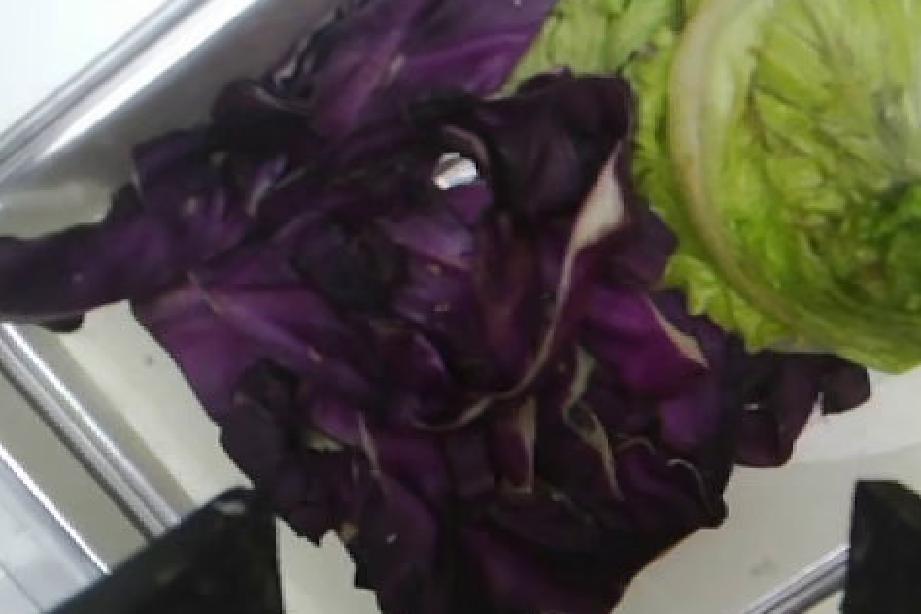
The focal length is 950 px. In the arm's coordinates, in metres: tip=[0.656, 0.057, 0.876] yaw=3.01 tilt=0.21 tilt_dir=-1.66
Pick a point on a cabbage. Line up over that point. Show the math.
Cabbage: at (461, 399)
Spot straight below the gripper: (563, 415)
Offset right in the picture ≈ -0.019 m
Offset up in the picture ≈ 0.006 m
Picture right, in the arm's axes = (cos(yaw), sin(yaw)) = (cos(3.01), sin(3.01)) = (-0.991, 0.131)
Picture up, in the arm's axes = (-sin(yaw), cos(yaw)) = (-0.131, -0.991)
Move = offset right × picture right + offset up × picture up = -0.019 × (-0.991, 0.131) + 0.006 × (-0.131, -0.991) = (0.018, -0.008) m
Goal = tip + move = (0.656, 0.057) + (0.018, -0.008) = (0.674, 0.049) m
Distance to move = √(0.018² + (-0.008)²) = 0.01970 m
Lined up already (within 0.02 m)? 0.01970 < 0.02, so yes
